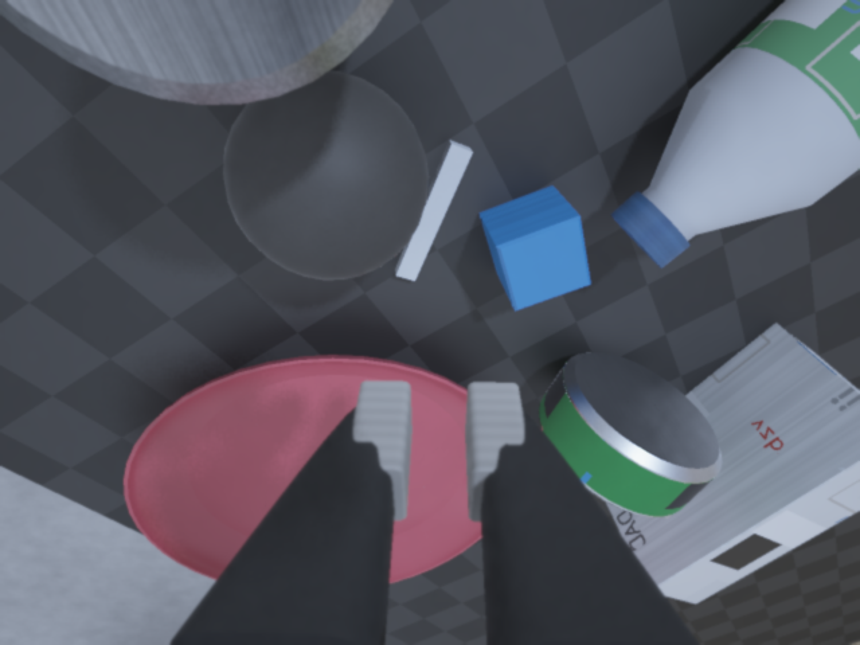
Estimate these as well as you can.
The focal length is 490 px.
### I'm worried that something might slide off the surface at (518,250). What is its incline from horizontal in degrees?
about 1°

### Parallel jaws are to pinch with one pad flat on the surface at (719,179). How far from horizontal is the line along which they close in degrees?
about 47°

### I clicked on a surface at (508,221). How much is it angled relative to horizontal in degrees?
about 90°

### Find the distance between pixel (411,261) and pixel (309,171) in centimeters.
about 9.2 cm

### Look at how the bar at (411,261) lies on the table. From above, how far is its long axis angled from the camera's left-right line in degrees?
about 67°

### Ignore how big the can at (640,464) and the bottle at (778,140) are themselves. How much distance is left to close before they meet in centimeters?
about 6.6 cm

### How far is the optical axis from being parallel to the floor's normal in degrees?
about 37°

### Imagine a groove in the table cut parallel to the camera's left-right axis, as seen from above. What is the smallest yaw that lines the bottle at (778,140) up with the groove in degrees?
about 47°

